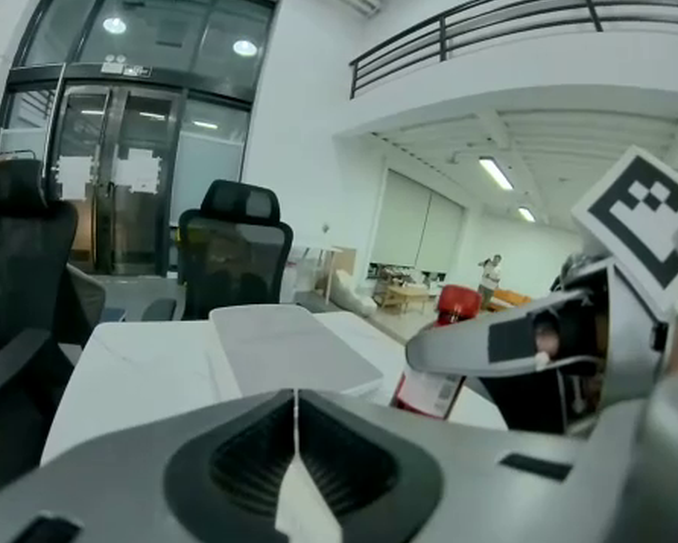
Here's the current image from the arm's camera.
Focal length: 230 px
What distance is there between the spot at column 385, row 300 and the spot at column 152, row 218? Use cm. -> 385.9 centimetres.
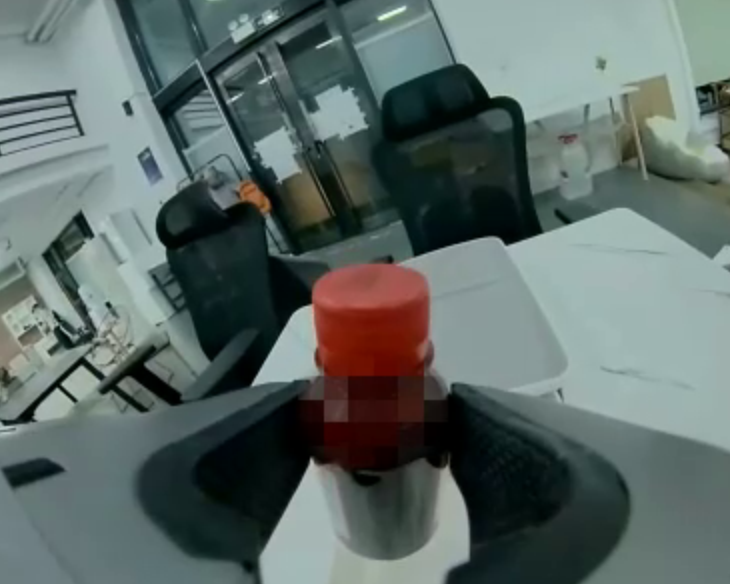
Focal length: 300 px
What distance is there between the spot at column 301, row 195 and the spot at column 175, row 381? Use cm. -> 228.3 centimetres.
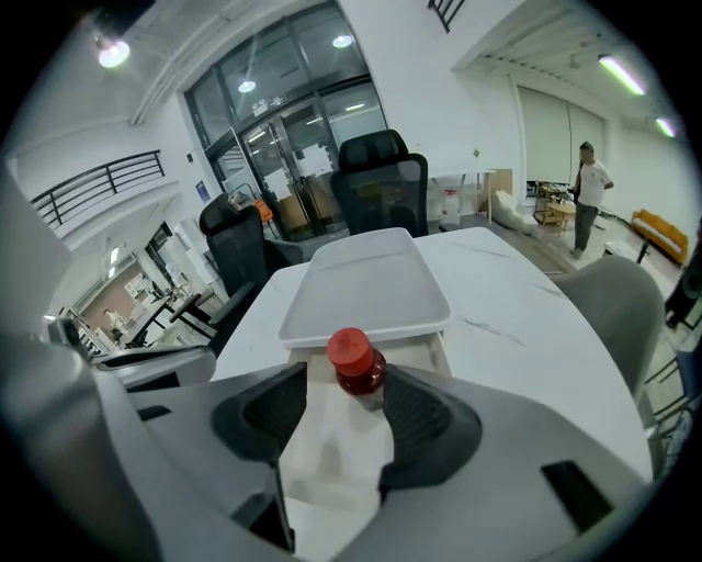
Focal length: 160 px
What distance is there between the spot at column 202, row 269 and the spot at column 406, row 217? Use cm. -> 458.2 centimetres.
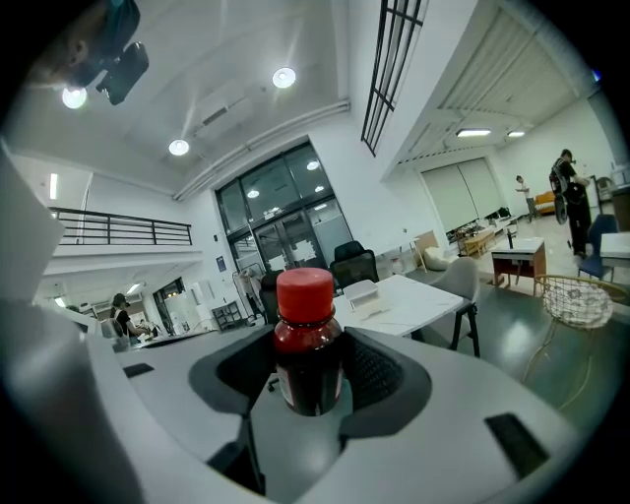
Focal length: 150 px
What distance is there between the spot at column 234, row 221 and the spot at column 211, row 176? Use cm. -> 159.4 centimetres.
